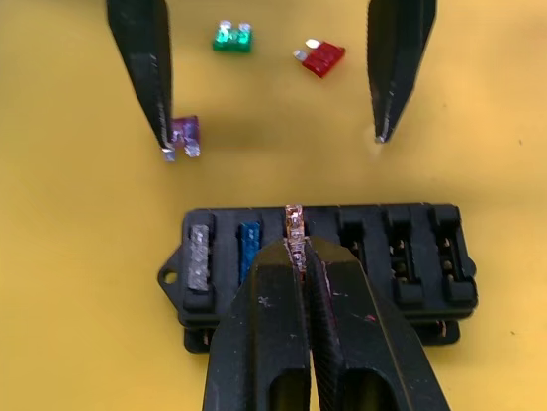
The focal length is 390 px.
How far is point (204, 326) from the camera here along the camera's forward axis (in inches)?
4.66

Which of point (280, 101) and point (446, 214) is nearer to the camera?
point (446, 214)

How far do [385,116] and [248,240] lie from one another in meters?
0.063

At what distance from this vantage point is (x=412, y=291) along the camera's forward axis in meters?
0.118

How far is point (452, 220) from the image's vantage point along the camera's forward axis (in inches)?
5.03

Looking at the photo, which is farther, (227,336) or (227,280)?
(227,280)

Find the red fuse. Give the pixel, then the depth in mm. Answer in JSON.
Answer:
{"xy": [321, 58], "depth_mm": 184}

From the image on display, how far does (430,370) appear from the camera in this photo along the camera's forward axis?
0.061 metres

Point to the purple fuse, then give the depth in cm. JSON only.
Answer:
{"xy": [184, 135], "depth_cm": 16.2}

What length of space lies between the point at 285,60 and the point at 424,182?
0.284 feet

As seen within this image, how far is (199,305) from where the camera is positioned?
11.4cm

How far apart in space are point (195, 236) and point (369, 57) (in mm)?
89

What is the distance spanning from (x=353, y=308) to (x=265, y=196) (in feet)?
0.314

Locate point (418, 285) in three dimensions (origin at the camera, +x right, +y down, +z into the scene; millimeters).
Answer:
(45, 25, 119)

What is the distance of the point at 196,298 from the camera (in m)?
0.115

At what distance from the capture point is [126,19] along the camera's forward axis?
0.116 m

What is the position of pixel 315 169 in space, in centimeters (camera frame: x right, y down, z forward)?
(1.7, -1.5, 16.5)

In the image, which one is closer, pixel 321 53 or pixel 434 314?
pixel 434 314

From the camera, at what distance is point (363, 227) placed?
12.8 centimetres
